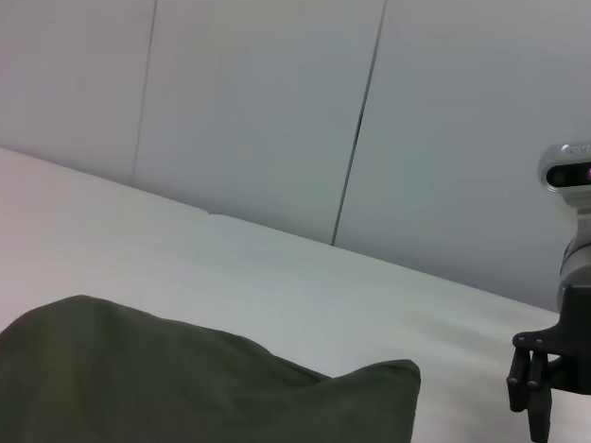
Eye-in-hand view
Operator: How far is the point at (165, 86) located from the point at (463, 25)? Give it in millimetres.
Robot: 477 mm
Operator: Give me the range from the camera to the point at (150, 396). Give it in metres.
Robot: 0.33 m
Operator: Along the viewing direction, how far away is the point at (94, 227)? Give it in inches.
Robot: 29 in
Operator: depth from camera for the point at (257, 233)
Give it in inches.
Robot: 34 in
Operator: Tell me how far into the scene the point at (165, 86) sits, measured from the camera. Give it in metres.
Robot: 0.96 m
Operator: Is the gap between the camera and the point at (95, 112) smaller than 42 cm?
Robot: No
